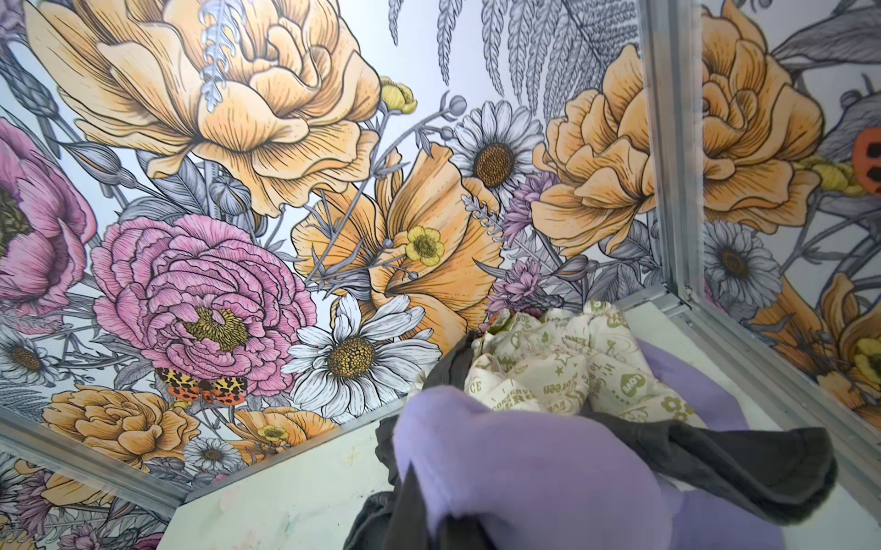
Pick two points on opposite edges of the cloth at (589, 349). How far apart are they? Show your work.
Physical size ≈ 14.7 cm
Opposite edges: (585, 402), (593, 301)
Size in the image = √((593 - 585)² + (402 - 301)²) = 101 px
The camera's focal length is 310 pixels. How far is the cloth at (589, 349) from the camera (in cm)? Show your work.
Distance from the camera = focal length · physical size / size in the image = 310 · 14.7 / 101 = 45.1 cm
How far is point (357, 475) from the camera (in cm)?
54.4
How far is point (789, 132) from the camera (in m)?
0.278
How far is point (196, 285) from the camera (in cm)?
47.9
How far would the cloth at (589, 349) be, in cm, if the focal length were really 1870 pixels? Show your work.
Distance from the camera = focal length · physical size / size in the image = 1870 · 14.7 / 101 = 272.2 cm
